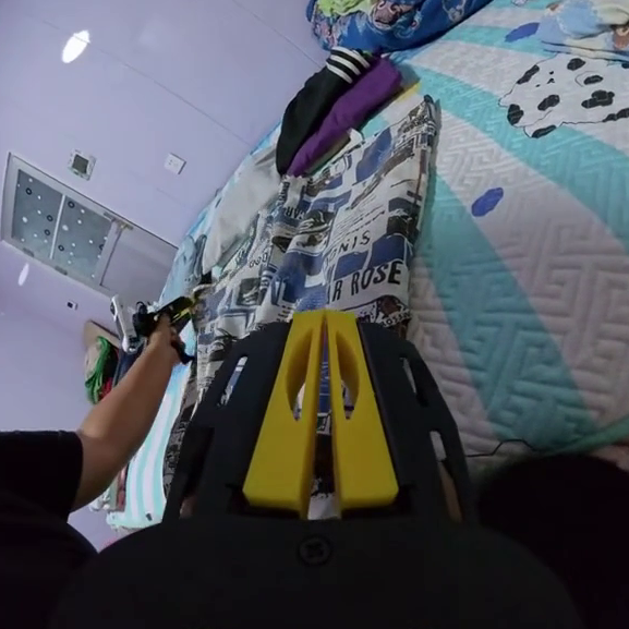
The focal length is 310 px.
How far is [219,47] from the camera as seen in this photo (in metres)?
1.020

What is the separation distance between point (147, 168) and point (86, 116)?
0.466m

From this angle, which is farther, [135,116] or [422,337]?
[135,116]

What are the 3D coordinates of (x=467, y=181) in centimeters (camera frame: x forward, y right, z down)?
(25.3, 14.3, -12.5)

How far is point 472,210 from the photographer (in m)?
0.235

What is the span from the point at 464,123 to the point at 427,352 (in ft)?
0.887

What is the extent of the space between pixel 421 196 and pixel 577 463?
25.0cm

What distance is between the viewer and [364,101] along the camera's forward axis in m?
0.450

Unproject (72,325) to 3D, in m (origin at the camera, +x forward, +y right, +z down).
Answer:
(2.328, -2.221, 0.094)

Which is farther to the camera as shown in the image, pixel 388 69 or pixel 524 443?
pixel 388 69

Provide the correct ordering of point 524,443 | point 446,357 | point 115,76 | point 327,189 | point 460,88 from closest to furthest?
point 524,443 → point 446,357 → point 460,88 → point 327,189 → point 115,76

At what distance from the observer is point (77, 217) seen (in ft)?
5.260

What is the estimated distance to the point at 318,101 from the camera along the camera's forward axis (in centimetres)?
48.9

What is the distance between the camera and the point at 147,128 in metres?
1.262

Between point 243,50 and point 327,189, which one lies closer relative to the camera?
point 327,189

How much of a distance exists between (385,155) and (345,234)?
14.0 cm

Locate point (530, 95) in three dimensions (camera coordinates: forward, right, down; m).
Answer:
(0.222, 0.222, -0.228)

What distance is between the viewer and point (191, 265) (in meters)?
0.846

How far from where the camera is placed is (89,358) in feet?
7.310

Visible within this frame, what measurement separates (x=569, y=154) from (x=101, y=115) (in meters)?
1.858

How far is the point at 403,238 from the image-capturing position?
0.246 metres

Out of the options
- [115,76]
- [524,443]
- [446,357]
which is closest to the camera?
[524,443]

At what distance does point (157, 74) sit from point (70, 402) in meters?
2.516
